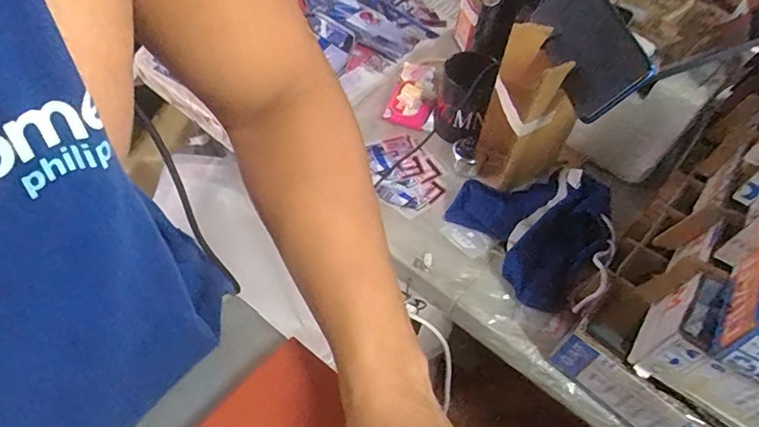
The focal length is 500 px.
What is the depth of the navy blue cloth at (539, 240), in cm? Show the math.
Opposite edges: (445, 236), (614, 236)
Actual span ≈ 19.2 cm
Span in pixels = 614 - 445 = 169 px
Distance = focal length * actual span / span in pixels = 500 * 19.2 / 169 = 56.8 cm
